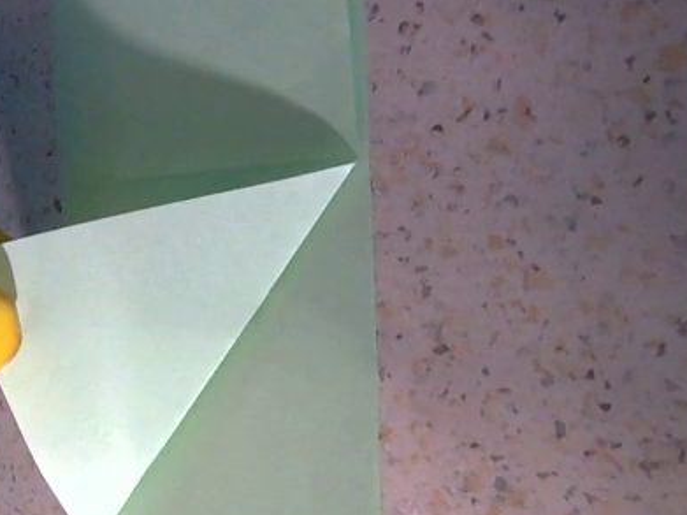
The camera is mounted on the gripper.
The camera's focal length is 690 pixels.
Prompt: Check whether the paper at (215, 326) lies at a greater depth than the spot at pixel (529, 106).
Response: yes

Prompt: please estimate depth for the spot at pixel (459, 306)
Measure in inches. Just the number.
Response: 5.3

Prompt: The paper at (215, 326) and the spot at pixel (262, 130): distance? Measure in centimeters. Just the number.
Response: 4.7

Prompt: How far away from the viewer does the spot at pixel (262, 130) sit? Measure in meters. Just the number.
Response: 0.156

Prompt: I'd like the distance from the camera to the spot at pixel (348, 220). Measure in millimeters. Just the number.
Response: 147

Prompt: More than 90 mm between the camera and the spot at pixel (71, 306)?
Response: yes

